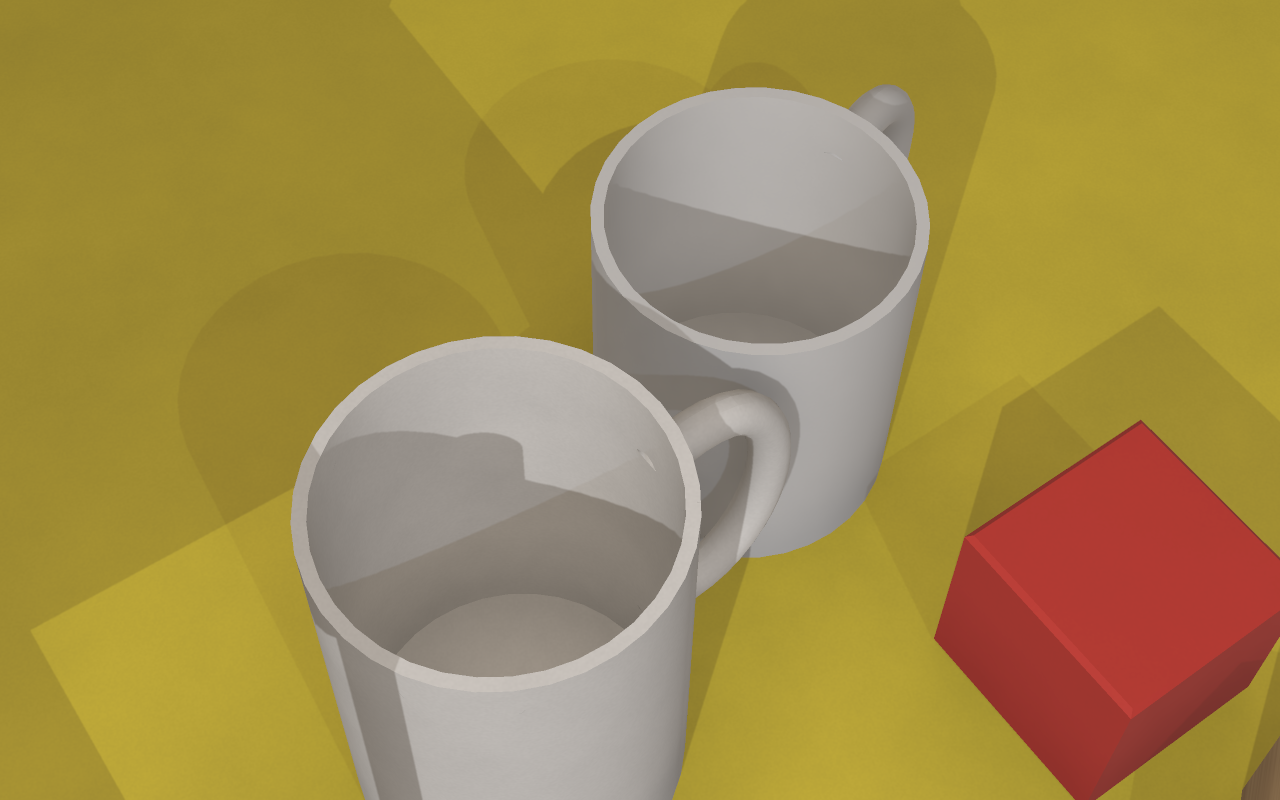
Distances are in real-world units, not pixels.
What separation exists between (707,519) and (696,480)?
0.344 ft

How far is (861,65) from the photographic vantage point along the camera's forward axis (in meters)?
0.60

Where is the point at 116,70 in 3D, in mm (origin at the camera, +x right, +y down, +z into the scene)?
(-156, -98, 592)

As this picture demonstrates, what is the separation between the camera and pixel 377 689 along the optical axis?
377mm

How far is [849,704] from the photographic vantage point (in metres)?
0.48

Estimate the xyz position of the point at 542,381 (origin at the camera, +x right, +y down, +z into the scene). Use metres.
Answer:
(-0.020, -0.004, 0.412)

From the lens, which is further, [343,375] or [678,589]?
[343,375]

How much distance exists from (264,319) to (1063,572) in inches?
9.06

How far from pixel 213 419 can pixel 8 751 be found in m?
0.10

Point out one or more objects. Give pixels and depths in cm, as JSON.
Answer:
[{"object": "mug", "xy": [767, 266], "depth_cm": 52.3}]

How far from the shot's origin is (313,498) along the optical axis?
389 mm

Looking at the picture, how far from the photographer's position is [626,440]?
0.41m

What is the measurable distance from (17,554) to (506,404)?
15.8cm

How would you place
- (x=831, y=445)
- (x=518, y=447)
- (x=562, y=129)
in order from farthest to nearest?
(x=562, y=129) > (x=831, y=445) > (x=518, y=447)

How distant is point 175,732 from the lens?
1.566 feet

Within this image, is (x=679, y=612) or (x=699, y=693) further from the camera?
(x=699, y=693)

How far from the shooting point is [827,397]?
0.45m

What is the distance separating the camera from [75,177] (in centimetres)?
57.0
